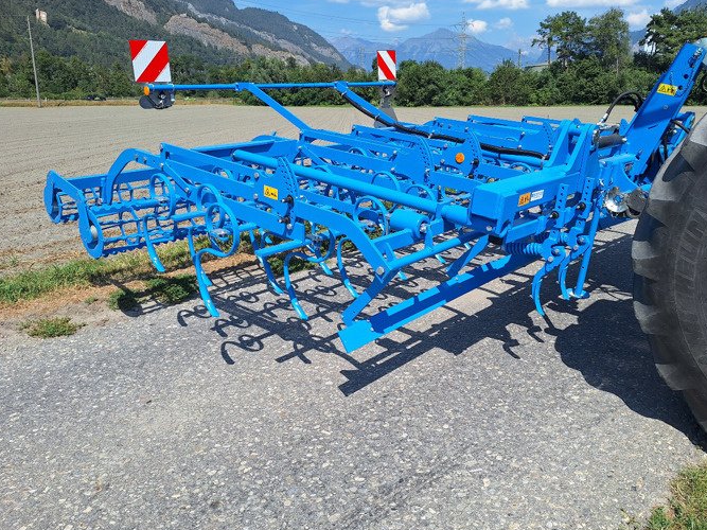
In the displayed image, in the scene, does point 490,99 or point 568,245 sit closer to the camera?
point 568,245

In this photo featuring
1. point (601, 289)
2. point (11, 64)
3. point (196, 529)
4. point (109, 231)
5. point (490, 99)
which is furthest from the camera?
point (11, 64)

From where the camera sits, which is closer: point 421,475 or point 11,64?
point 421,475

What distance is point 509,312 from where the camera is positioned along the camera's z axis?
4401 millimetres

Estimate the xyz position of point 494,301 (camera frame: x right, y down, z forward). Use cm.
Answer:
(110, 28, 459)

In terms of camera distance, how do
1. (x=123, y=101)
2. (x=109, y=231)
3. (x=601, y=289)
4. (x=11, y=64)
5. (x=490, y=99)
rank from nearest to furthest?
(x=601, y=289) → (x=109, y=231) → (x=490, y=99) → (x=123, y=101) → (x=11, y=64)

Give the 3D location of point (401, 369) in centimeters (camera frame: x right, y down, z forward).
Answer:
(29, 63, 356)

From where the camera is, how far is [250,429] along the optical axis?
298 centimetres

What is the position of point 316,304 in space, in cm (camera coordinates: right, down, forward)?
(-29, 31, 458)

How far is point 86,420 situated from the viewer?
122 inches

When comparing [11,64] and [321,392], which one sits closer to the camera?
[321,392]

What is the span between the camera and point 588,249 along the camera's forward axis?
3760 mm

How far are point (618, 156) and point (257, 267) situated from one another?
3177mm

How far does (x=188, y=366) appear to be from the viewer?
11.9 feet

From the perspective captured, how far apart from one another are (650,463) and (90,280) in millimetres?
4442

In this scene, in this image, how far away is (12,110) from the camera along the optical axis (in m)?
38.4

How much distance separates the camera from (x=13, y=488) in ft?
8.49

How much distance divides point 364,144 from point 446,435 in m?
2.99

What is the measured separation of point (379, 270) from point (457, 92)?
41847mm

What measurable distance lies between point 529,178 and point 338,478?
5.97 feet

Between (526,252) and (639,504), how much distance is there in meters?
1.50

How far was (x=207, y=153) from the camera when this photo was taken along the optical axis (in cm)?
498

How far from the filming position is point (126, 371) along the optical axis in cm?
359
